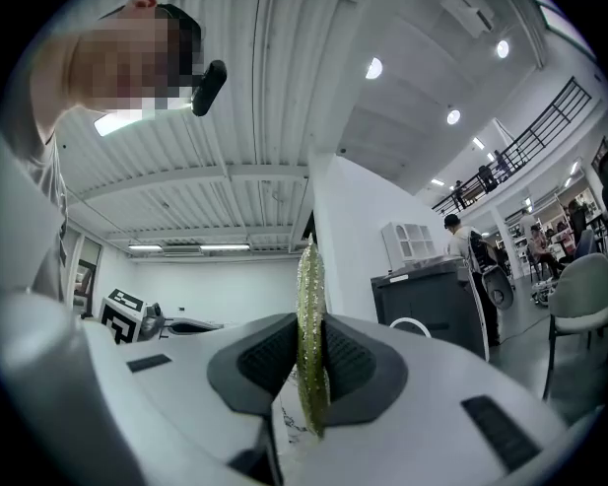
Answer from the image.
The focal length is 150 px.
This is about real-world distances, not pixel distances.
Any idea how far pixel x=323, y=127 is from pixel x=255, y=200?

It's about 1.68m.

Any idea how far pixel x=206, y=319 is from pixel x=188, y=247?

It's about 2.10m.

Any idea how far pixel x=375, y=239 is from pixel x=401, y=287?

It's about 1.51m.

Pixel x=182, y=331 further away than pixel x=375, y=239? (Y/N)

N

Is pixel x=255, y=200 located more distant from the camera compared to pixel x=401, y=287? (Y/N)

Y

For this image, determine the depth of pixel x=323, y=127.

The depth is 1.17m.

Give the depth of pixel x=188, y=247 relative to the camera.

3.55m, roughly.

